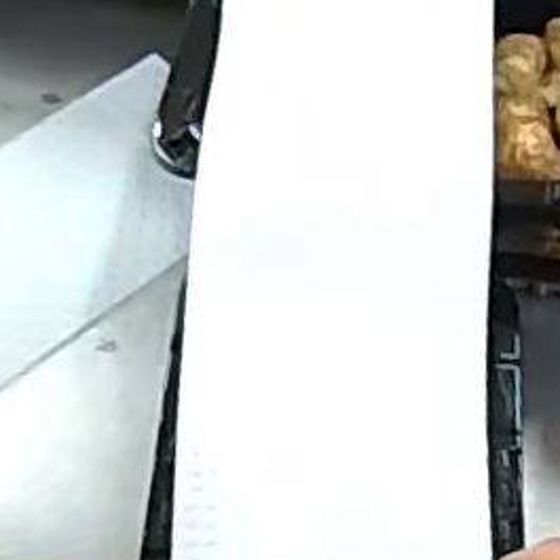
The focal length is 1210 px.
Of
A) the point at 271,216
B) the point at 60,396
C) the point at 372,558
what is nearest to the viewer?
the point at 372,558

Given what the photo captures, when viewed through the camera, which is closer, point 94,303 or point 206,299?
point 206,299

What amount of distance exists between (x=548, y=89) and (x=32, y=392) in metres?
0.236

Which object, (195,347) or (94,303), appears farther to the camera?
(94,303)

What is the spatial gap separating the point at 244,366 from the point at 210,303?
2.5cm

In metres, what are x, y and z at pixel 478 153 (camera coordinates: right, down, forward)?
(0.071, -0.045, 0.432)

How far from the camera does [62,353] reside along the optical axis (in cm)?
49.4

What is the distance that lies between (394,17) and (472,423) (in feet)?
0.538

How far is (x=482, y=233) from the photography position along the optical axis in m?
0.423

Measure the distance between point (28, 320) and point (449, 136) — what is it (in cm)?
18.9

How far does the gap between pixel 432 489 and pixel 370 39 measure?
0.177m

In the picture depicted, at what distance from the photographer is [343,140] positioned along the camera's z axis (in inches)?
17.57

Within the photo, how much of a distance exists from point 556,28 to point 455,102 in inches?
2.77

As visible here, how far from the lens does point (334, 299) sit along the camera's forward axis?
425mm

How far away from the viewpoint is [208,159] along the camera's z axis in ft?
1.444

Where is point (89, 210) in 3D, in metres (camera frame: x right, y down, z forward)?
(-0.082, -0.030, 0.538)

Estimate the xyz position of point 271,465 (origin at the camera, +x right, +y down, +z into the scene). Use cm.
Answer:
(-0.3, 6.1, 39.7)

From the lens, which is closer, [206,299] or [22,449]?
[206,299]

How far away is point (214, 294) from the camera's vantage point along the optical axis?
42.1 cm

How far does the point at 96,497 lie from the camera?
18.23 inches

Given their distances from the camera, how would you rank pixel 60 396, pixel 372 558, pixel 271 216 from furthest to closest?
pixel 60 396
pixel 271 216
pixel 372 558

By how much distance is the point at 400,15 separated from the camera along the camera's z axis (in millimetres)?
471

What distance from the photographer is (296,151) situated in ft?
1.456
